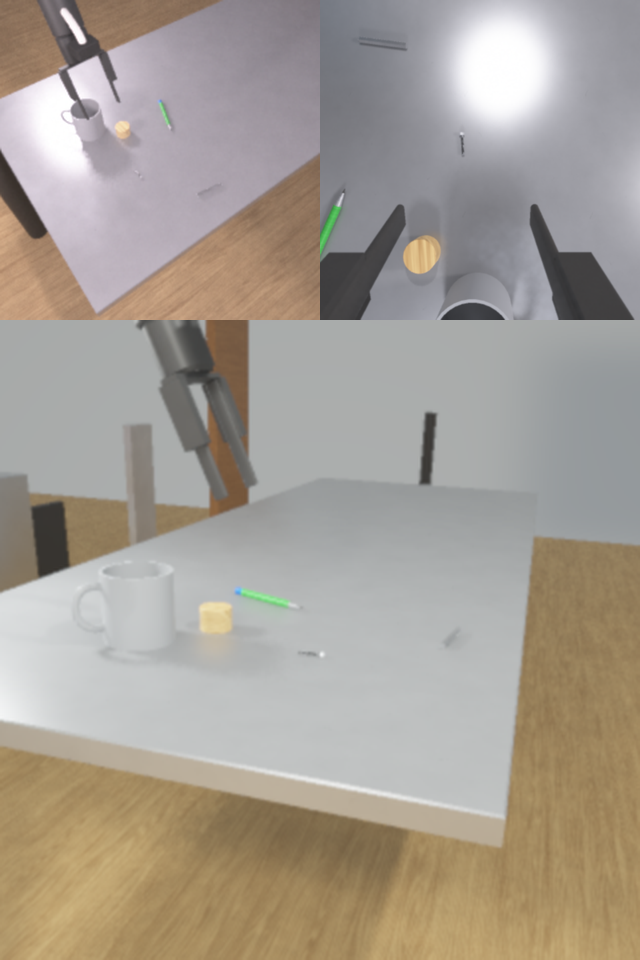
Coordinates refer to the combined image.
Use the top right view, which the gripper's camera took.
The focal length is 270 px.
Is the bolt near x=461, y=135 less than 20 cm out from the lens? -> No
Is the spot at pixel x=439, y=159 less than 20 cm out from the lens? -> No
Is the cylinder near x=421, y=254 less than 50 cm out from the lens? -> Yes
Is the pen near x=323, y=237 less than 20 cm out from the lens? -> No
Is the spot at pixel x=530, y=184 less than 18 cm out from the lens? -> No
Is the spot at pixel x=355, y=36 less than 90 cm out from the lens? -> Yes
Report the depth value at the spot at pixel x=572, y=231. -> 35.4 cm
